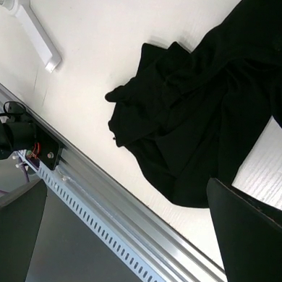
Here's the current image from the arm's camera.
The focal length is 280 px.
(1) By what amount is the surface at (93, 189) deeper than the surface at (205, 199) in cm? Answer in JSON.
Solution: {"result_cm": 14.6}
(2) Give me the depth of the black garment located at (221, 105). (in cm) Answer in JSON.
Solution: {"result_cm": 34.2}
(3) Out of the surface at (76, 163) and the surface at (206, 111), which is closer in? Answer in JSON.
Solution: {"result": "surface at (206, 111)"}
(4) How far away does the surface at (130, 105) sit from the point where this was shot in cm? Answer in JSON.
Solution: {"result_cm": 43.3}
(5) Check: the surface at (157, 80) nearer than 20 cm to camera? Answer in JSON.
Solution: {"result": false}
(6) the depth at the surface at (17, 214) in cm? Answer in JSON.
Solution: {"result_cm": 11.0}
(7) Work out how far the surface at (206, 111) is from the surface at (93, 189). (in cm) Answer in JSON.
Solution: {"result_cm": 28.8}
